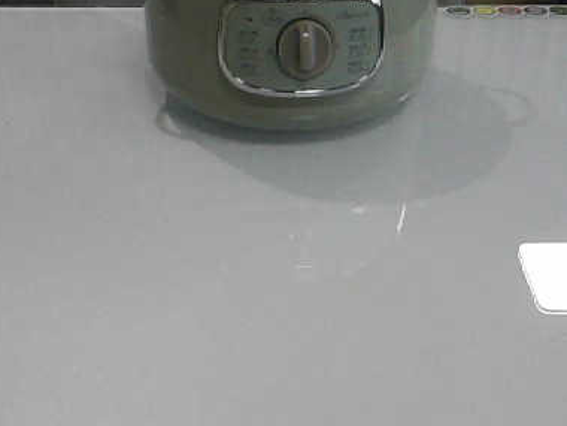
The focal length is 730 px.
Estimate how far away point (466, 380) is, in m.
0.406
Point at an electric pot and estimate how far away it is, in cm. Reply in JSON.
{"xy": [263, 50], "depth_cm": 53.0}
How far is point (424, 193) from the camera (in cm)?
54.5
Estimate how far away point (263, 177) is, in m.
0.563
